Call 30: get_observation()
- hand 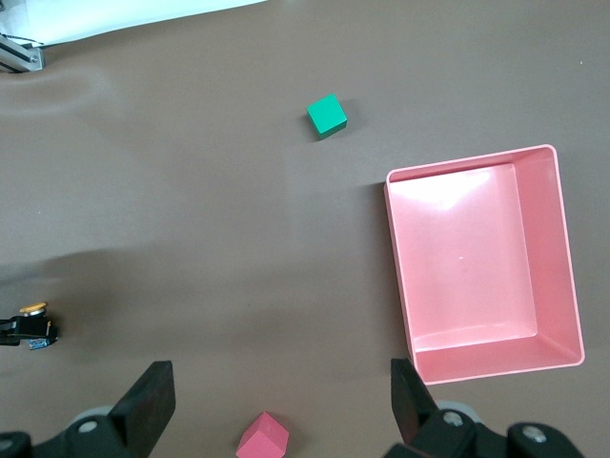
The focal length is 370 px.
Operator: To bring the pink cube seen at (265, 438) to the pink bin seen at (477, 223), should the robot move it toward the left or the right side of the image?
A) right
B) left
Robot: A) right
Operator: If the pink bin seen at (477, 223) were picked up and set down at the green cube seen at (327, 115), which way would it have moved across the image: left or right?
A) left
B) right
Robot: A) left
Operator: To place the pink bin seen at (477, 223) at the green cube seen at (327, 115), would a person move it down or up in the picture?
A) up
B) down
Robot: A) up
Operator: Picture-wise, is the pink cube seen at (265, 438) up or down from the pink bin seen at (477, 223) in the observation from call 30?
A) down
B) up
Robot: A) down
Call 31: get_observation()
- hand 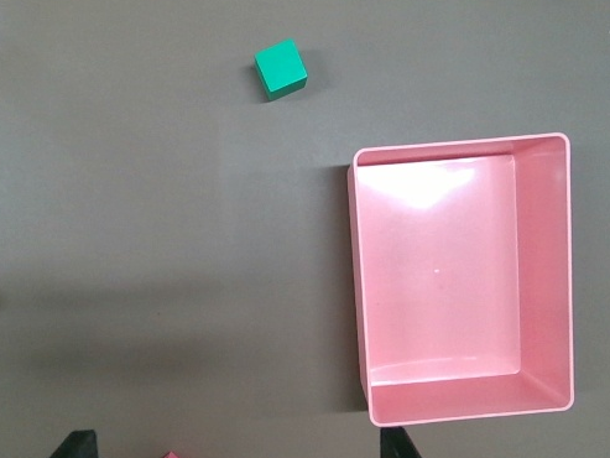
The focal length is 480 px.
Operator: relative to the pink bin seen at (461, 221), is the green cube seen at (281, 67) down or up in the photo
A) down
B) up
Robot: B) up
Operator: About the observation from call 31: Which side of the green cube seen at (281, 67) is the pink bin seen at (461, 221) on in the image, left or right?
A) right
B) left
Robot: A) right
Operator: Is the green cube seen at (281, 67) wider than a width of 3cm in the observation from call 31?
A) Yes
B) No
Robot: A) Yes
